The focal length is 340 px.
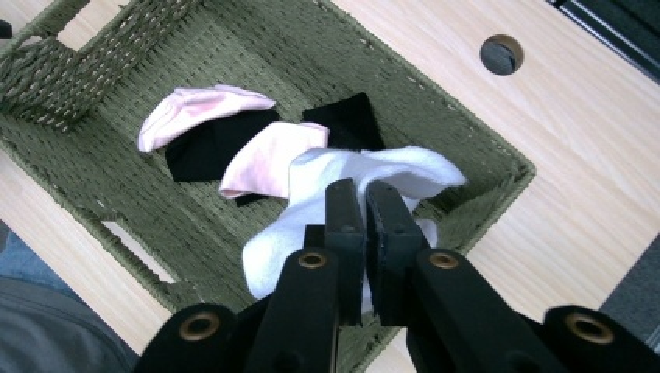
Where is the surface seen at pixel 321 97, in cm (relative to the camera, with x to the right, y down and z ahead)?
(-0.9, -9.9, 37.5)

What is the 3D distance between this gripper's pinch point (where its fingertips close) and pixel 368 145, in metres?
0.26

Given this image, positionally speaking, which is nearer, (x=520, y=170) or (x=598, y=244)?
(x=520, y=170)

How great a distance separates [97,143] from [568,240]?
0.53m

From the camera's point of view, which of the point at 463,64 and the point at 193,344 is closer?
the point at 193,344

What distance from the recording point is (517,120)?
0.37 metres

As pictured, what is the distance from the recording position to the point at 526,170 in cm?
25.0

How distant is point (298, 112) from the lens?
1.227 feet

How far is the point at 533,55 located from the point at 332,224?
0.41 meters

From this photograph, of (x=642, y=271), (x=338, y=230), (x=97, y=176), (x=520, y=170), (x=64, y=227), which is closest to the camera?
(x=338, y=230)

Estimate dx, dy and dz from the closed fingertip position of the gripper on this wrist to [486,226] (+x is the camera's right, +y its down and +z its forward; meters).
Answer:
(0.105, 0.022, 0.133)

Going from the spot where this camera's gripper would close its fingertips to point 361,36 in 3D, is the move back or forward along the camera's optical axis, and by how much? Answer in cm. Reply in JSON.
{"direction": "forward", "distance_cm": 15.8}

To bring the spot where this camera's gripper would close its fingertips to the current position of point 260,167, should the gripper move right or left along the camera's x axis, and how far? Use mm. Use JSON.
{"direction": "left", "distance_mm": 78}

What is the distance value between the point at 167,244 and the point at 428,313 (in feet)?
1.06

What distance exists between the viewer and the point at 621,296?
0.94m

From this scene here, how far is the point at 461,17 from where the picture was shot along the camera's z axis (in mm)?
388

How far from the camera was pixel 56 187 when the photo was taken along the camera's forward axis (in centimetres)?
26.5

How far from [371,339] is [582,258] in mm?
263

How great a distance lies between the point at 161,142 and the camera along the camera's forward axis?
13.48 inches

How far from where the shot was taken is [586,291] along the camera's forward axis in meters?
0.35

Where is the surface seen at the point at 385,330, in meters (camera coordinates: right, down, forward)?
(0.041, 0.105, 0.246)

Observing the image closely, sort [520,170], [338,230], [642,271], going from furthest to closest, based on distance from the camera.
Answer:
[642,271] → [520,170] → [338,230]

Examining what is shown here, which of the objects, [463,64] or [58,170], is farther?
[463,64]

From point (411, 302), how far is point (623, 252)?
40.6cm

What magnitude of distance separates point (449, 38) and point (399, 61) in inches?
6.60

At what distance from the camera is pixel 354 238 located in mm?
79

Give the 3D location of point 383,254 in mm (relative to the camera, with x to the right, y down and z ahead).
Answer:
(13, 16, 80)
